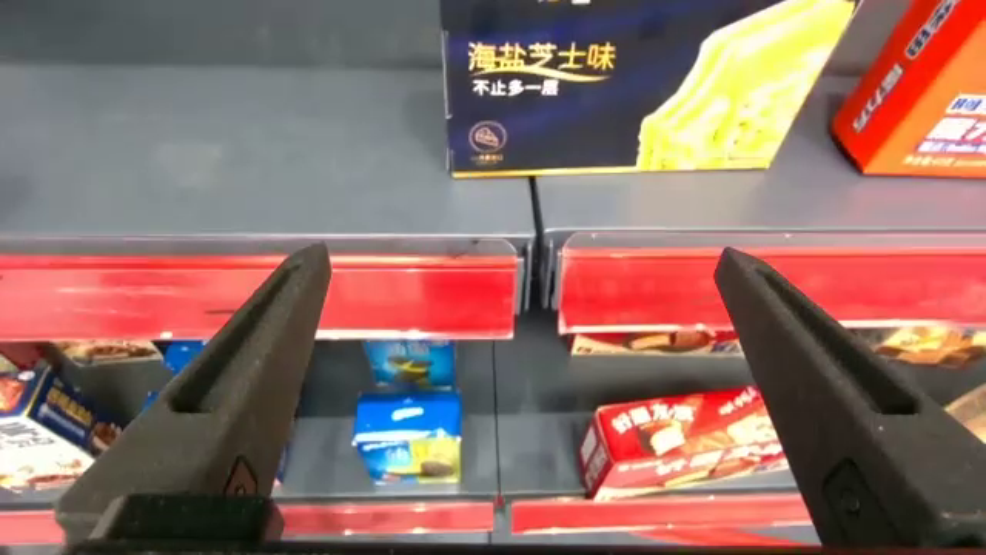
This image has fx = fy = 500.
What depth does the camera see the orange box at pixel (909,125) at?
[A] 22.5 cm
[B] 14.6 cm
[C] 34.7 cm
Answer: A
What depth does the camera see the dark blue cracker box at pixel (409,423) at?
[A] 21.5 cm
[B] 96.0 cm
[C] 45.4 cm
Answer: C
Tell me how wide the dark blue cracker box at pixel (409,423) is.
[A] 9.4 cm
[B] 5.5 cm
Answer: A
